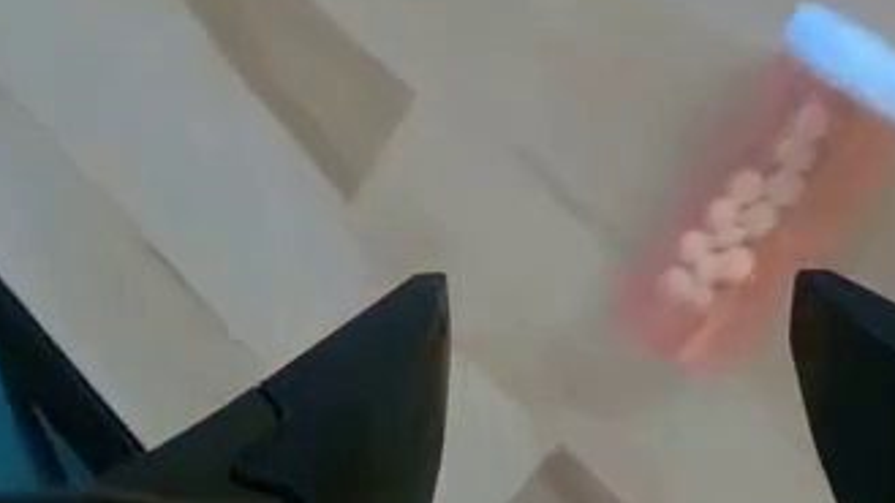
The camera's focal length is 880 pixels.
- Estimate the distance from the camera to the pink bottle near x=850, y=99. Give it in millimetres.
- Maybe 153 mm.
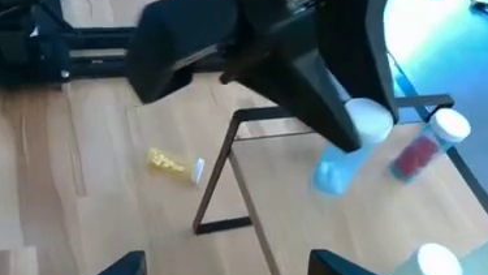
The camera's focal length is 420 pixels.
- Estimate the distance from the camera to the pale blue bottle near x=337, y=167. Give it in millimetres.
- Maybe 300 mm.
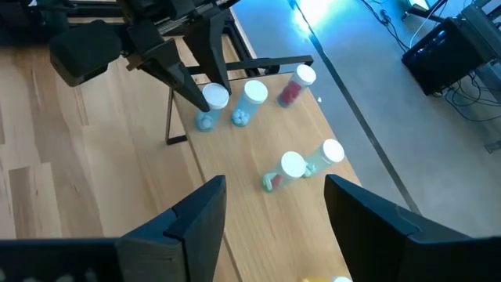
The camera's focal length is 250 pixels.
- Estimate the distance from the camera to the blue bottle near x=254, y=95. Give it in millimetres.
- Maybe 265 mm.
